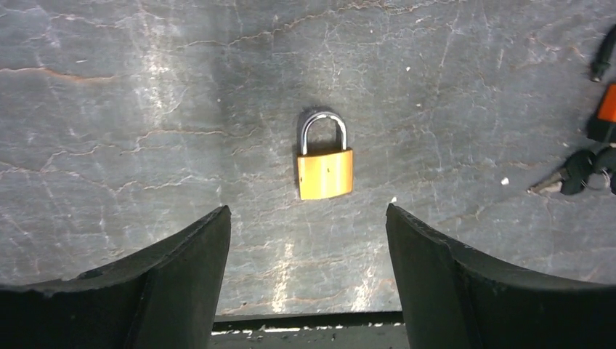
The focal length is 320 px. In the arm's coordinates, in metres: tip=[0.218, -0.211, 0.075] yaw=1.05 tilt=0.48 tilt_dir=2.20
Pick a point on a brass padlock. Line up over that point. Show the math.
Brass padlock: pixel (326, 169)
Where the gripper would land: (288, 160)
Error right in the image: about 0.022 m
Error up in the image: about -0.002 m
Image right, in the arm's axes = (cos(yaw), sin(yaw)) = (cos(1.05), sin(1.05)) = (0.498, 0.867)
Image up, in the arm's axes = (-sin(yaw), cos(yaw)) = (-0.867, 0.498)
Move = error right * image right + error up * image up = 0.022 * (0.498, 0.867) + (-0.002) * (-0.867, 0.498) = (0.013, 0.018) m
Goal = tip + move = (0.218, -0.211) + (0.013, 0.018) = (0.231, -0.193) m
Length of the move = sqrt(0.013^2 + 0.018^2) = 0.022 m
Already lined up (within 0.02 m)? 0.022 >= 0.02, so no
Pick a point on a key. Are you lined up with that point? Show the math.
Key: pixel (572, 174)
Where the gripper would land: (288, 160)
Error right in the image: about 0.236 m
Error up in the image: about -0.030 m
Image right, in the arm's axes = (cos(yaw), sin(yaw)) = (cos(1.05), sin(1.05)) = (0.498, 0.867)
Image up, in the arm's axes = (-sin(yaw), cos(yaw)) = (-0.867, 0.498)
Move = error right * image right + error up * image up = 0.236 * (0.498, 0.867) + (-0.030) * (-0.867, 0.498) = (0.144, 0.190) m
Goal = tip + move = (0.218, -0.211) + (0.144, 0.190) = (0.362, -0.021) m
Length of the move = sqrt(0.144^2 + 0.190^2) = 0.238 m
Lined up (within 0.02 m)? 0.238 >= 0.02, so no
